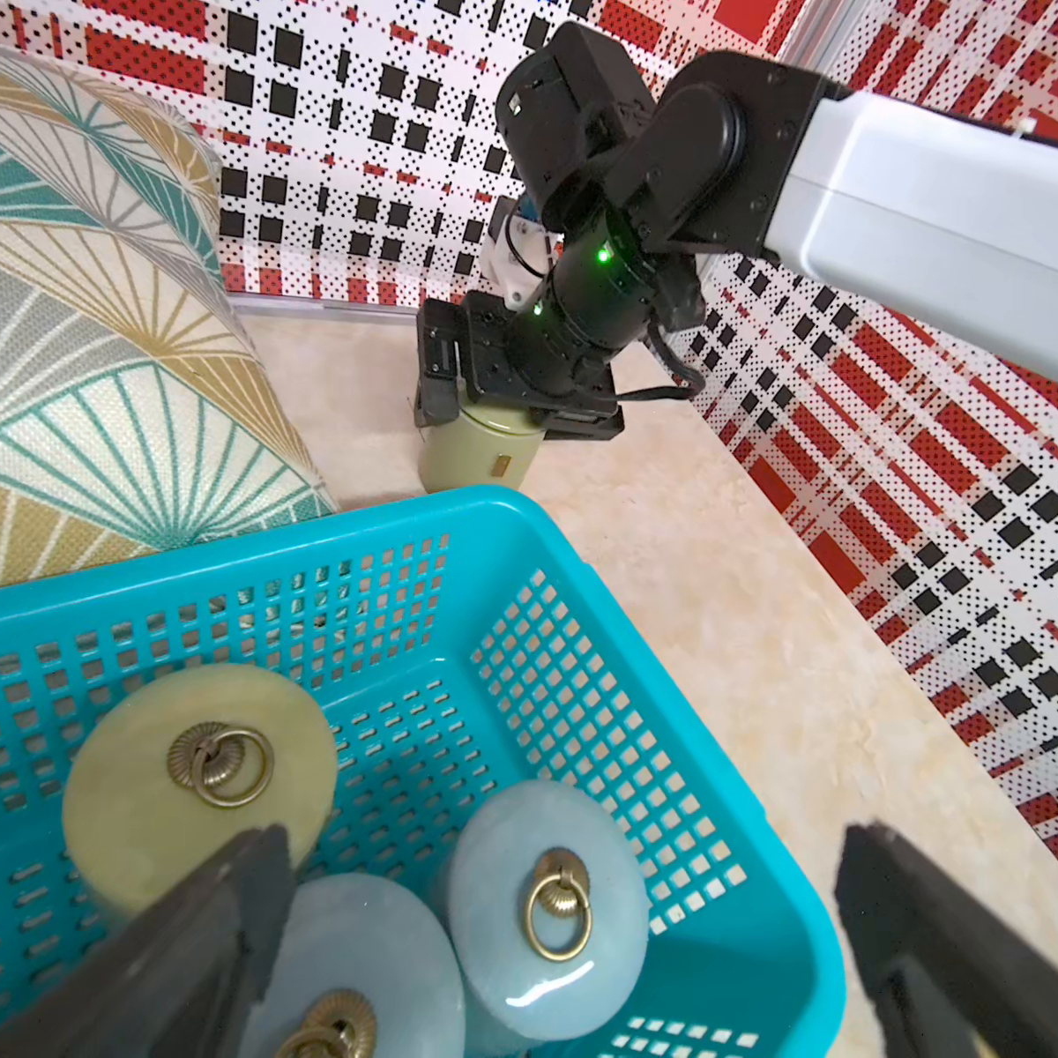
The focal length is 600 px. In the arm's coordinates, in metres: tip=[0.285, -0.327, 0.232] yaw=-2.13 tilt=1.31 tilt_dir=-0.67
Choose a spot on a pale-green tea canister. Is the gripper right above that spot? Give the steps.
Pale-green tea canister: pixel (480, 448)
Where the gripper would land: (387, 1016)
Gap right in the image: about 0.005 m
Gap up in the image: about 0.291 m
Image right, in the arm's axes = (cos(yaw), sin(yaw)) = (cos(-2.13), sin(-2.13)) = (-0.531, -0.848)
Image up, in the arm's axes = (-sin(yaw), cos(yaw)) = (0.848, -0.531)
Move = gap right * image right + gap up * image up = 0.005 * (-0.531, -0.848) + 0.291 * (0.848, -0.531) = (0.244, -0.159) m
New position = tip + move = (0.285, -0.327) + (0.244, -0.159) = (0.529, -0.486) m
Length of the move = sqrt(0.244^2 + (-0.159)^2) = 0.291 m
Lined up (within 0.02 m)? 0.291 >= 0.02, so no
